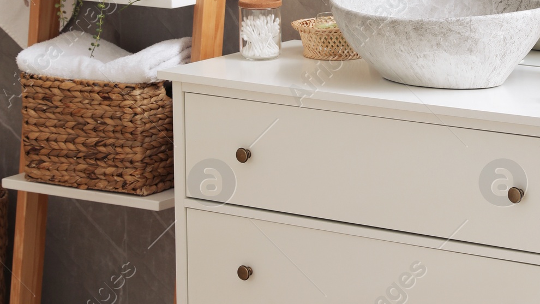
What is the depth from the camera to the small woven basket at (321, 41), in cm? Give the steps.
Edges: (291, 23), (359, 56)
Real size across the line of sight ≈ 15.2 cm
Size in the image = √((359 - 291)² + (56 - 23)²) = 76 px
Focal length ≈ 1480 px
Distance = focal length × real size / size in the image = 1480 × 15.2 / 76 = 296.0 cm
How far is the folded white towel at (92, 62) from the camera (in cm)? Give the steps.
Edges: (19, 52), (187, 61)
Real size across the line of sight ≈ 37.1 cm
Size in the image = √((187 - 19)² + (61 - 52)²) = 168 px
Distance = focal length × real size / size in the image = 1480 × 37.1 / 168 = 326.8 cm
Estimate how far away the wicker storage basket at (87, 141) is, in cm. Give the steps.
Edges: (22, 133), (172, 133)
Real size across the line of sight ≈ 33.1 cm
Size in the image = 172 - 22 = 150 px
Distance = focal length × real size / size in the image = 1480 × 33.1 / 150 = 326.6 cm
